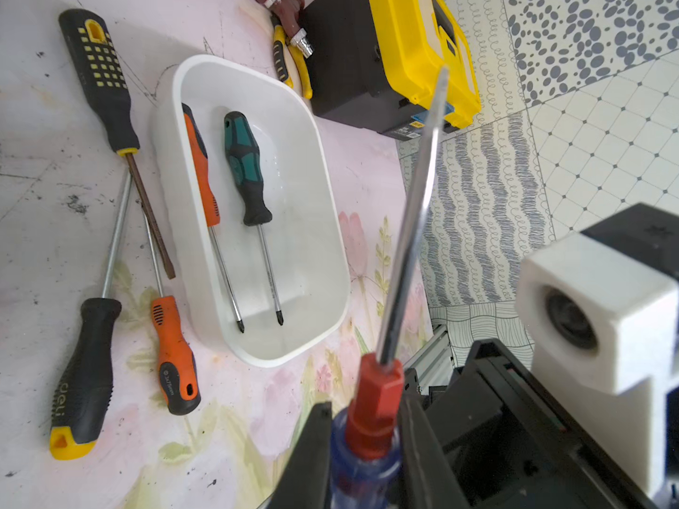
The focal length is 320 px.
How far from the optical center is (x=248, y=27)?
0.39 m

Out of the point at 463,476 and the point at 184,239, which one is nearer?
the point at 463,476

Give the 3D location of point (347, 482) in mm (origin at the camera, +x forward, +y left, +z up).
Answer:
(84, -2, -55)

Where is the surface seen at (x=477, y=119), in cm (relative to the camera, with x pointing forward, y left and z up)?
(65.6, -30.1, 27.6)

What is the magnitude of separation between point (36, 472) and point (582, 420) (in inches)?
11.39

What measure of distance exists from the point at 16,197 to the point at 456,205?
0.68 m

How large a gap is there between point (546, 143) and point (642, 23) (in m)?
0.22

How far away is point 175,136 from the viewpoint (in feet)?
0.78

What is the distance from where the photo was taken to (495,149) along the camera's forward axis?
640 millimetres

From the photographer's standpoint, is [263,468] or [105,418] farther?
[263,468]

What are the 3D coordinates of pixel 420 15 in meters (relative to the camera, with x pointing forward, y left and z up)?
(0.363, -0.098, 0.269)

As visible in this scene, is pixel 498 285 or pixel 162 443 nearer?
pixel 162 443

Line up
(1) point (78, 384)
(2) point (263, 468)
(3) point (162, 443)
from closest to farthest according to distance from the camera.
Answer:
(1) point (78, 384) → (3) point (162, 443) → (2) point (263, 468)

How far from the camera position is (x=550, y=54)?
0.56m

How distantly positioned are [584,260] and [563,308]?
1.4 cm

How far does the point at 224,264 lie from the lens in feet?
1.03

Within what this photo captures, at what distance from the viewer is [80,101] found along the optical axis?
24.7cm

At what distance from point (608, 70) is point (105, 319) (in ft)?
2.54

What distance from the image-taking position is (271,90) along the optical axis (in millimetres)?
322

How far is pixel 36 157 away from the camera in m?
0.22

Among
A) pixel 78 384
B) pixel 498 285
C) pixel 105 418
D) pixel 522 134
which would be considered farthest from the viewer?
pixel 498 285

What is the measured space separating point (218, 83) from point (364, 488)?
312 millimetres

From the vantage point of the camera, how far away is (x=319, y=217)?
1.222 ft
